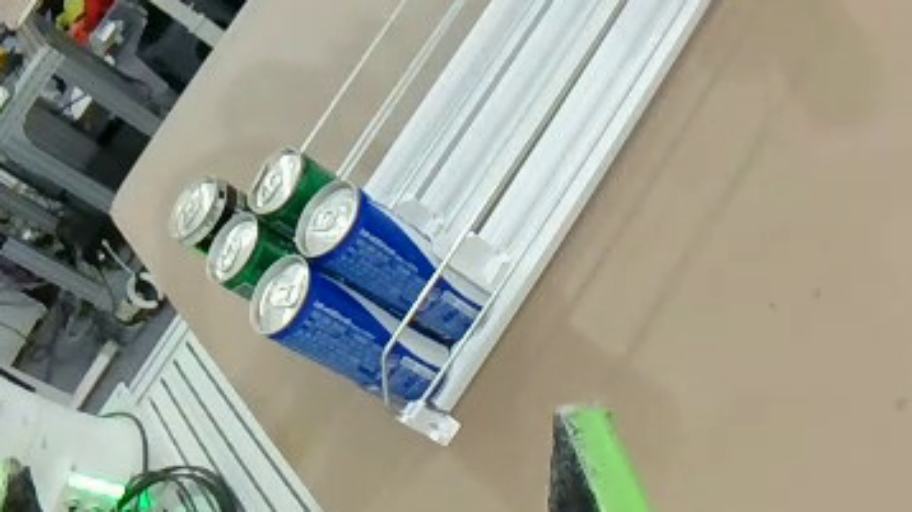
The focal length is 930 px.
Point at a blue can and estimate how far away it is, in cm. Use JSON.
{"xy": [301, 309], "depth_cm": 52.9}
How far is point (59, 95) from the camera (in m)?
3.11
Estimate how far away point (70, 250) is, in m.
3.02
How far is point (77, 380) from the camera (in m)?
3.00
